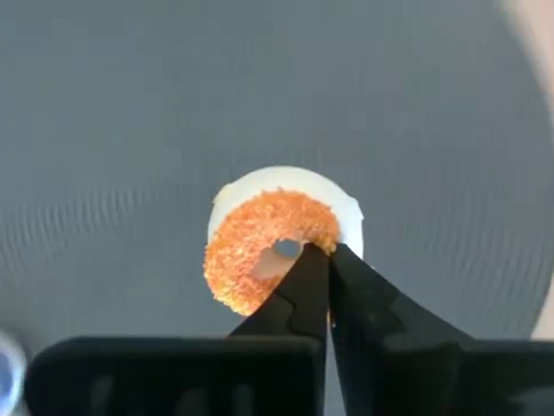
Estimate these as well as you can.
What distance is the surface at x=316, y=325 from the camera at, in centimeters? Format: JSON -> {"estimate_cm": 6.2}
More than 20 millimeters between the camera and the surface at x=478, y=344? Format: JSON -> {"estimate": true}
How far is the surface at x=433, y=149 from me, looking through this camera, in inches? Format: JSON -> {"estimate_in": 7.3}
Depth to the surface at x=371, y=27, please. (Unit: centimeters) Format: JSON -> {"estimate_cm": 18.8}
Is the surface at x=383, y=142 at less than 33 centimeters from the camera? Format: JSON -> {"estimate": true}
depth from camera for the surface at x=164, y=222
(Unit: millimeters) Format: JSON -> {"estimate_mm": 210}
